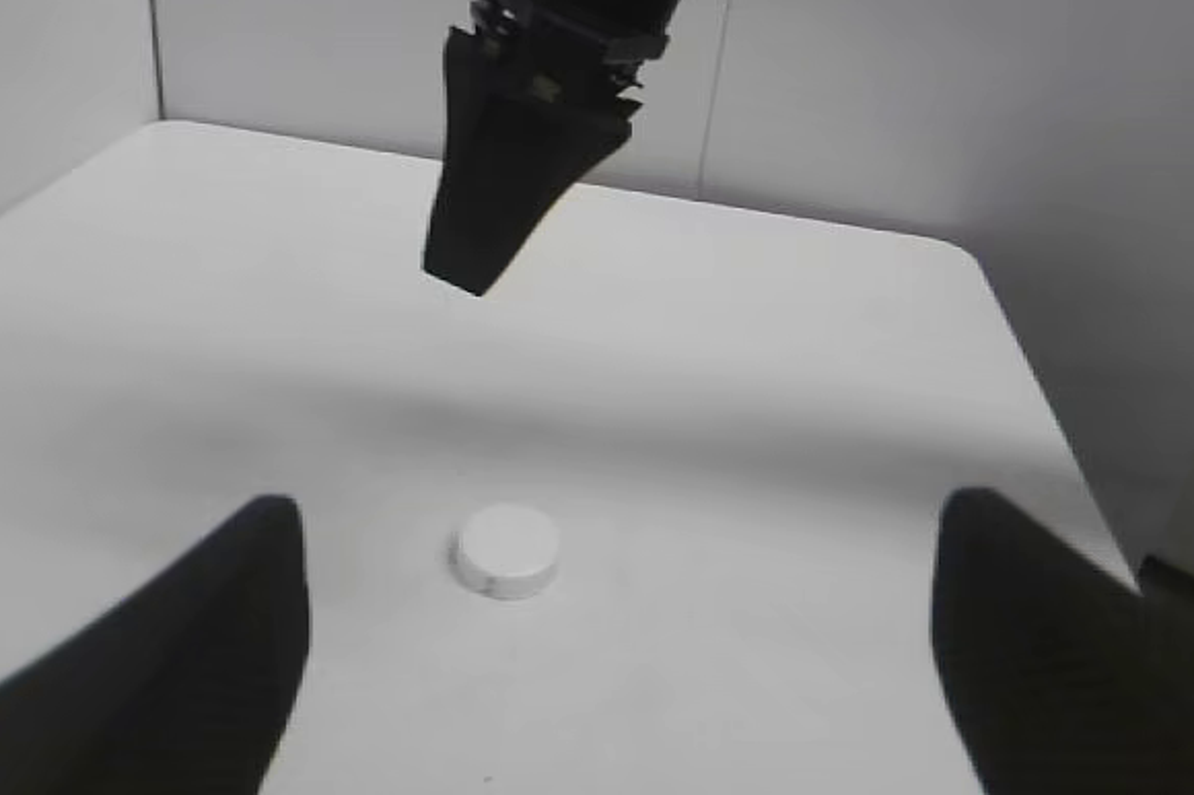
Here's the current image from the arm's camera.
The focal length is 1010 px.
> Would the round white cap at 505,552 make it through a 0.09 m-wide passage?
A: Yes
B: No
A
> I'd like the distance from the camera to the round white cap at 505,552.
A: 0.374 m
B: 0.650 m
A
